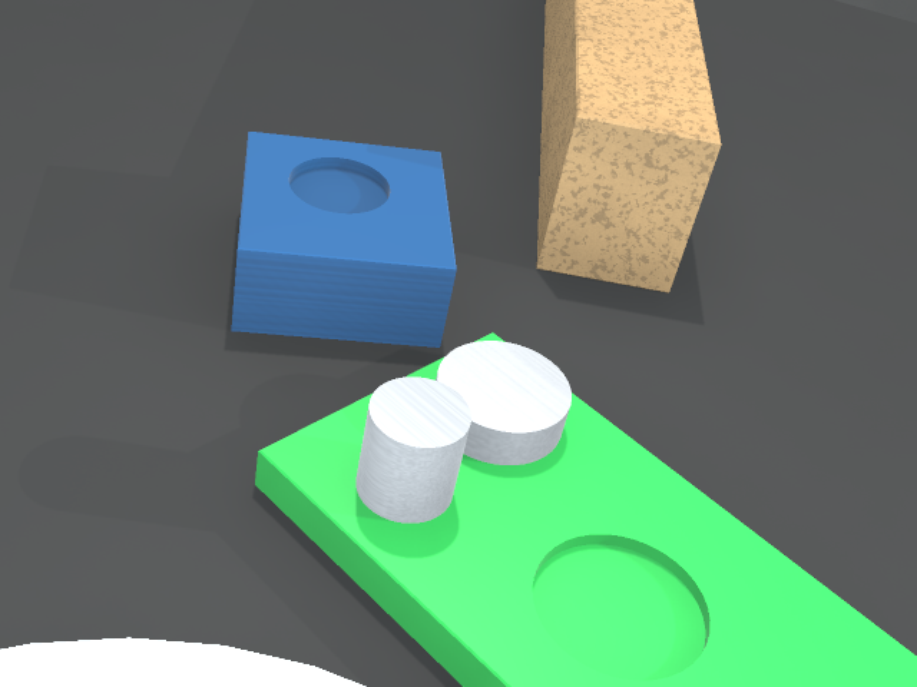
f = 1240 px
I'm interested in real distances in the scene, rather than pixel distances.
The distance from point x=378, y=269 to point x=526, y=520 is 9.0 centimetres.
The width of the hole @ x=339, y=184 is 3.2 centimetres.
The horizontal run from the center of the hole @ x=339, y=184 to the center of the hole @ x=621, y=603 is 16.0 centimetres.
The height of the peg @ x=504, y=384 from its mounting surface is 1.2 centimetres.
